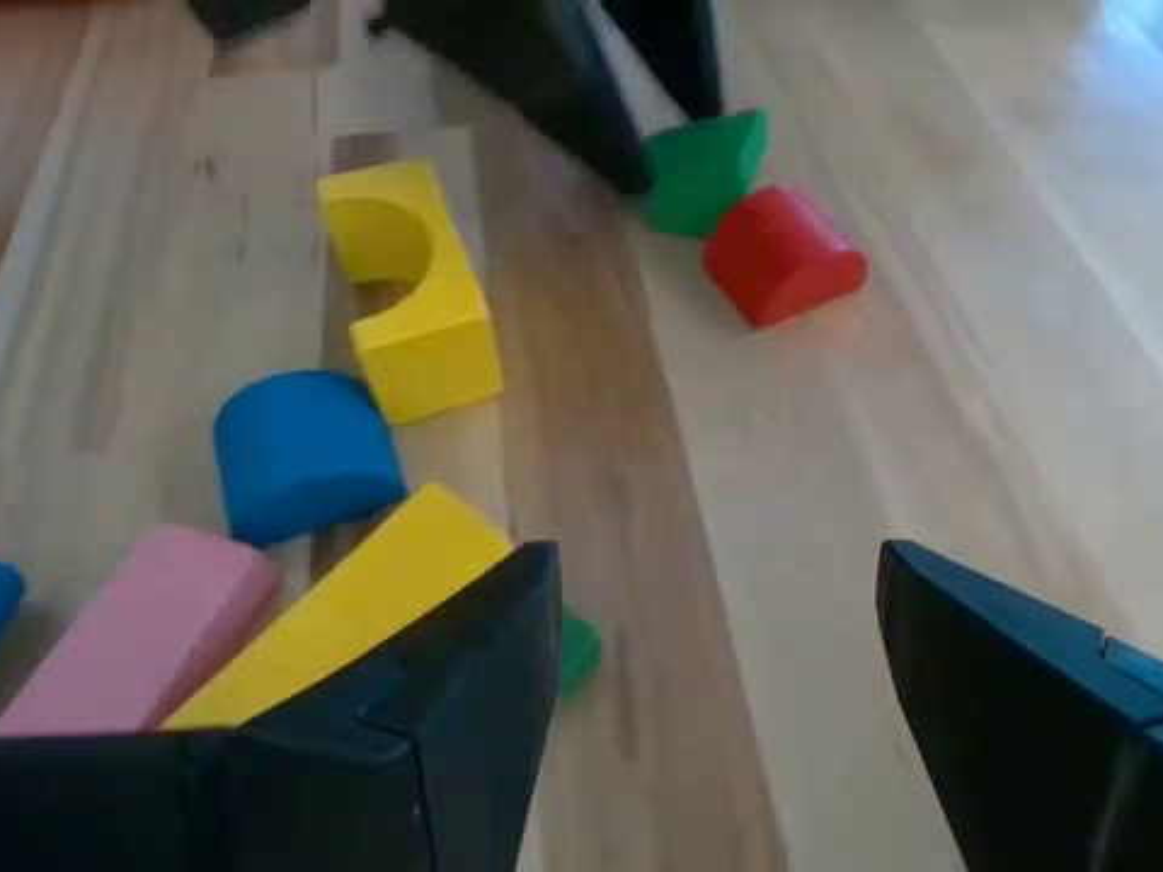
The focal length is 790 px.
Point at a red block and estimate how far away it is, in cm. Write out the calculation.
Location: (781, 262)
Endpoints: (735, 209), (818, 304)
Size in the image = √((818 - 735)² + (304 - 209)²) = 126 px
Actual size ≈ 3.5 cm
Distance from the camera = focal length · actual size / size in the image = 790 · 3.5 / 126 = 21.9 cm
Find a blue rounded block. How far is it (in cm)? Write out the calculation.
Location: (304, 439)
Endpoints: (277, 377), (324, 527)
Size in the image = √((324 - 277)² + (527 - 377)²) = 157 px
Actual size ≈ 3.5 cm
Distance from the camera = focal length · actual size / size in the image = 790 · 3.5 / 157 = 17.6 cm
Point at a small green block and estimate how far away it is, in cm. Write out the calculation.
Location: (706, 153)
Endpoints: (706, 119), (706, 236)
Size in the image = 236 - 119 = 117 px
Actual size ≈ 3.2 cm
Distance from the camera = focal length · actual size / size in the image = 790 · 3.2 / 117 = 21.6 cm
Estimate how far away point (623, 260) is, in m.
0.229
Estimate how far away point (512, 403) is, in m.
0.199
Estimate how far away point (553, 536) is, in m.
0.178
